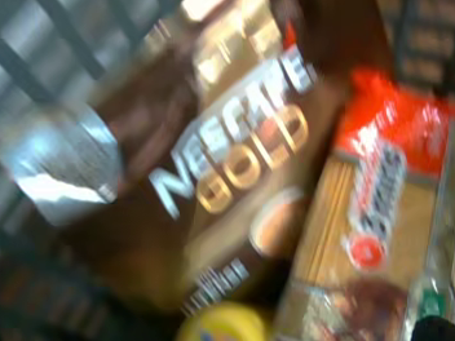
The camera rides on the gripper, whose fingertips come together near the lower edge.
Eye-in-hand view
The packet near (379, 257) — how far ahead of the fingertips along the approach axis? 3.6 inches.
Test item: indicate whether the packet near (379, 257) is located left or right of the gripper. Right.
